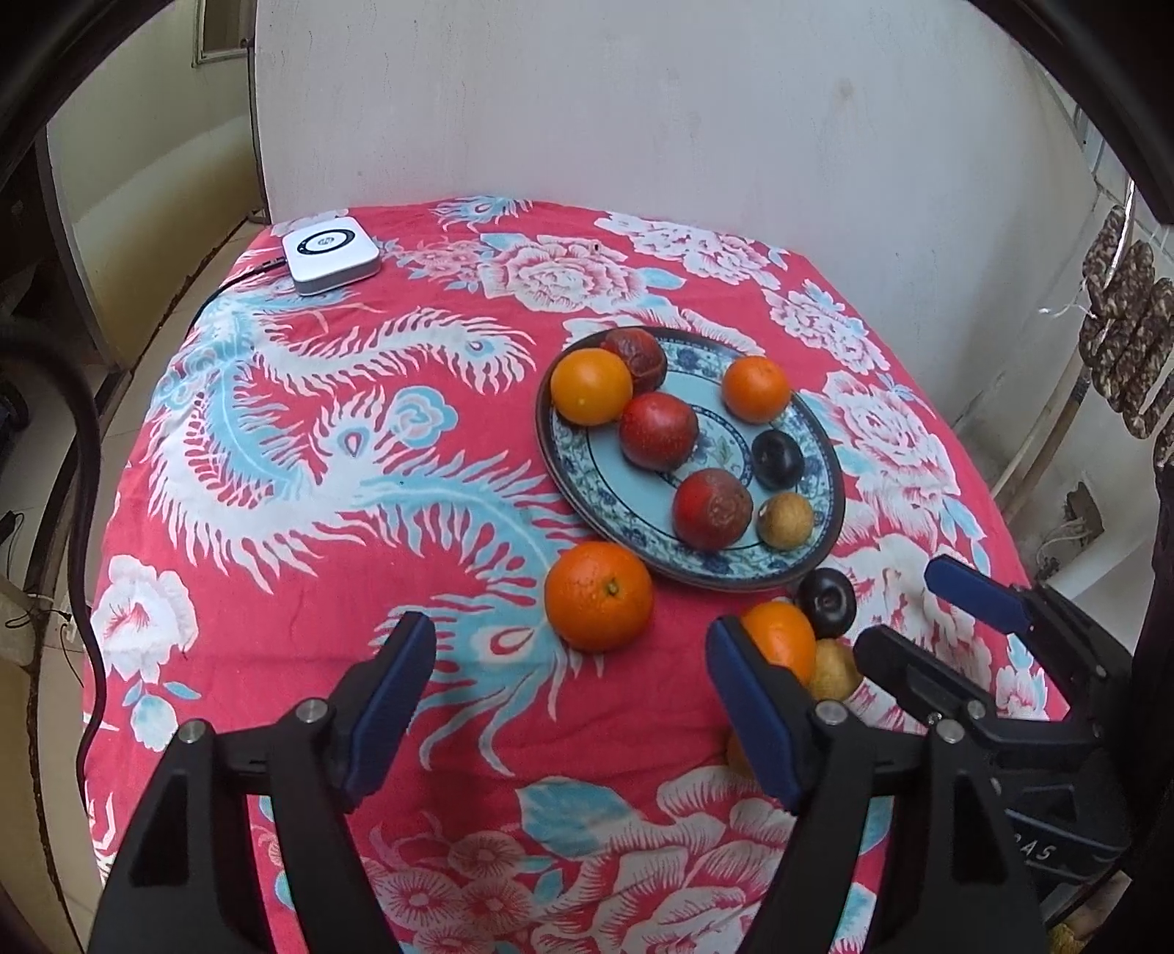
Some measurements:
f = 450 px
### How wide does the orange at pixel [596, 591] measure? A rough figure will do.
3 cm

### Between the blue-patterned plate at pixel [625, 501] and the orange at pixel [596, 591], how far is it?
Options: 20 cm | 11 cm | 3 cm | 6 cm
6 cm

### How far away from the viewer does the orange at pixel [596, 591] sit?
Options: 6 cm | 13 cm
13 cm

